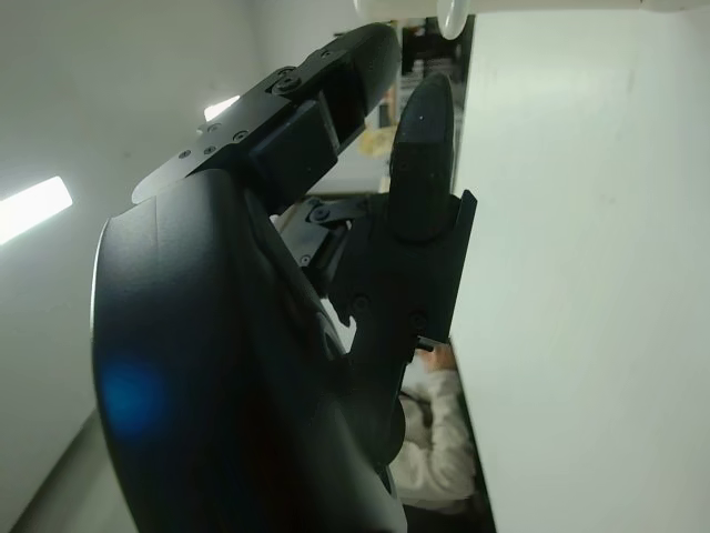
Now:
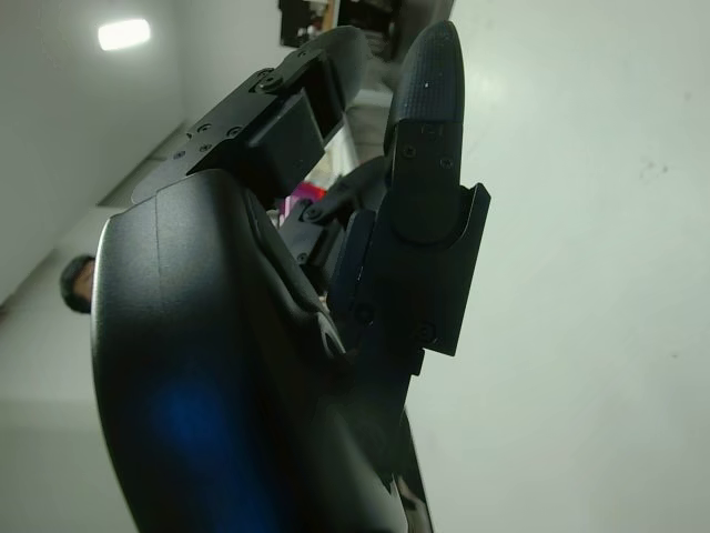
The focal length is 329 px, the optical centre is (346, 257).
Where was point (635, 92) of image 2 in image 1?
[586, 132]
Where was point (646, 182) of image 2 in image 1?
[601, 210]
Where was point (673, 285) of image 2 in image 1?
[629, 302]
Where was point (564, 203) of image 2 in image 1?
[556, 230]
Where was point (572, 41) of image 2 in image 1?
[545, 87]
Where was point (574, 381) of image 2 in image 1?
[580, 396]
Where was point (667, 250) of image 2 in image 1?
[621, 270]
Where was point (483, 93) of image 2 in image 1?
[496, 131]
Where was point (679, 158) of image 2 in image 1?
[619, 188]
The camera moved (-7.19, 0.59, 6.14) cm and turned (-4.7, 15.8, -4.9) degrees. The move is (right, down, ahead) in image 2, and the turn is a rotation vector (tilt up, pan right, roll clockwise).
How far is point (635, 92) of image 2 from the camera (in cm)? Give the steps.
Same point in image 1: (586, 132)
Lens distortion: small
Corrected for the turn = (586, 132) rotated by (4.7, -15.8, 4.9) degrees = (482, 136)
Parallax in x = 482 - 635 = -153 px
Pixels from centre = 482 - 346 = 136 px
Depth = (focal length · move right - pixels from centre · move ahead) / parallax = (329 · (-7.19) - 136 · 6.14) / (-153) = (-2365.51 - 835.04) / (-153) = -3200.55 / (-153) = 20.9 cm
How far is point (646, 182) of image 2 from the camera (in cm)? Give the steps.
Same point in image 1: (601, 210)
Lens distortion: small
Corrected for the turn = (601, 210) rotated by (4.7, -15.8, 4.9) degrees = (484, 207)
Parallax in x = 484 - 646 = -162 px
Pixels from centre = 484 - 346 = 138 px
Depth = (focal length · move right - pixels from centre · move ahead) / parallax = (329 · (-7.19) - 138 · 6.14) / (-162) = (-2365.51 - 847.32) / (-162) = -3212.83 / (-162) = 19.8 cm
